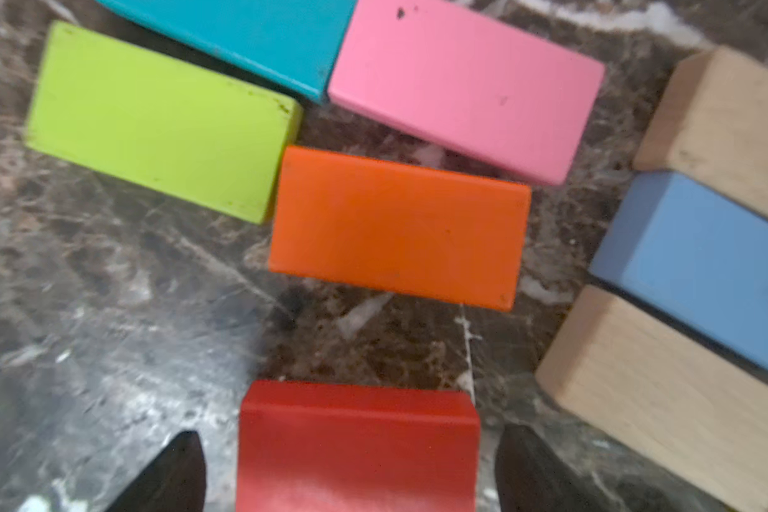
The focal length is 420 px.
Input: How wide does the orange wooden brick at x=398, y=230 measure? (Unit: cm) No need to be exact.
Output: 3 centimetres
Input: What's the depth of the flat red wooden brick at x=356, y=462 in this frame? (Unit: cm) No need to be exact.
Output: 10 centimetres
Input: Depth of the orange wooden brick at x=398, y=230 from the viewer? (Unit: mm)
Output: 100 millimetres
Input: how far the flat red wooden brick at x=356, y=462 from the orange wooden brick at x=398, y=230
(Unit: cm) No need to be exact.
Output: 5 centimetres
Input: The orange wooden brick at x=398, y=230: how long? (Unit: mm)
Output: 60 millimetres
